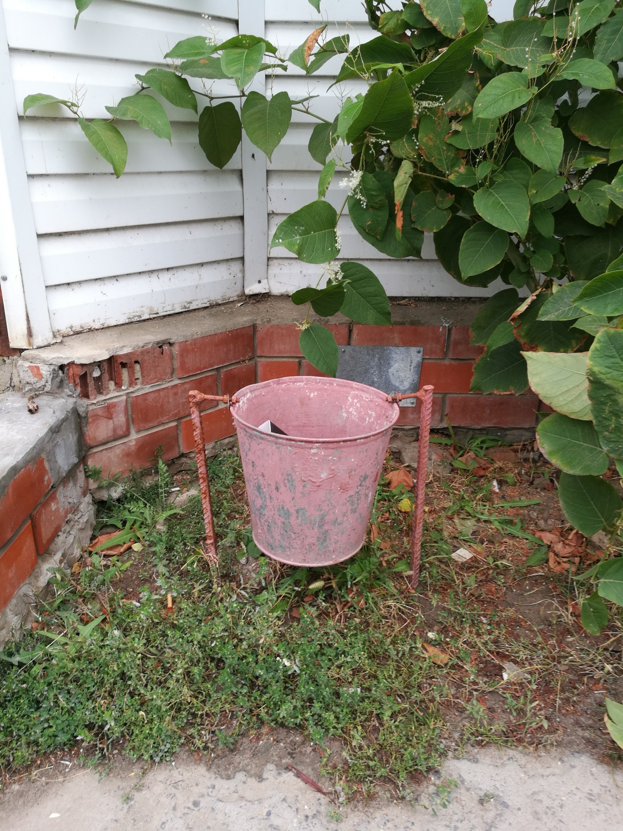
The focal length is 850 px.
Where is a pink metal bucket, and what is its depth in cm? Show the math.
Position in the image: (312, 464)
Edge pixels: (306, 565), (317, 377)
Size in the image = sqrt((317 - 306)^2 + (565 - 377)^2) = 188 px
True size: about 33.2 cm
Distance from the camera = focal length * true size / size in the image = 850 * 33.2 / 188 = 150.1 cm
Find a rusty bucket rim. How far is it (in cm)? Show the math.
Position in the image: (315, 381)
Edge pixels: (232, 404), (400, 411)
Size in the image = sqrt((400 - 232)^2 + (411 - 404)^2) = 168 px
True size: about 32.0 cm
Distance from the camera = focal length * true size / size in the image = 850 * 32.0 / 168 = 161.9 cm
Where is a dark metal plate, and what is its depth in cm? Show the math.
Position in the image: (383, 368)
Edge pixels: (340, 360), (419, 375)
Size in the image = sqrt((419 - 340)^2 + (375 - 360)^2) = 80 px
True size: about 18.6 cm
Distance from the camera = focal length * true size / size in the image = 850 * 18.6 / 80 = 197.6 cm
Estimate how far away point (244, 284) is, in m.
1.995
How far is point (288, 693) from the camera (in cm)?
141.2
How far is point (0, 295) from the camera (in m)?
1.600
